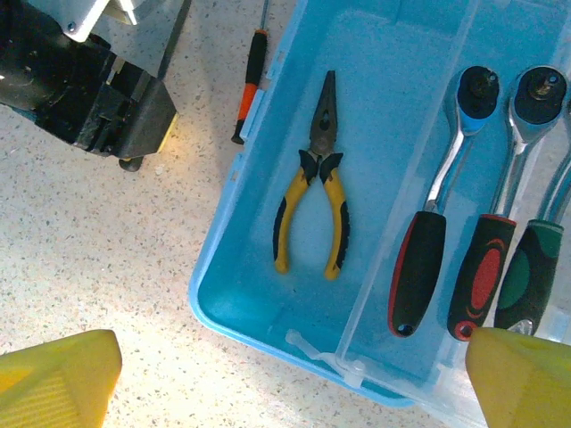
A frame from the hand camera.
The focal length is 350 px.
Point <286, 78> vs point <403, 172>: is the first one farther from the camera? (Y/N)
N.
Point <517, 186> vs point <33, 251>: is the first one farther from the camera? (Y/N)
N.
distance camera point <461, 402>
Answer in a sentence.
The distance between the camera and point <461, 402> comes out to 7 in.
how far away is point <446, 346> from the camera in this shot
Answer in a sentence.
The estimated depth of point <446, 346> from the camera is 8 in.
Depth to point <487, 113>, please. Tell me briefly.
Point <487, 113> appears at a camera distance of 7 in.
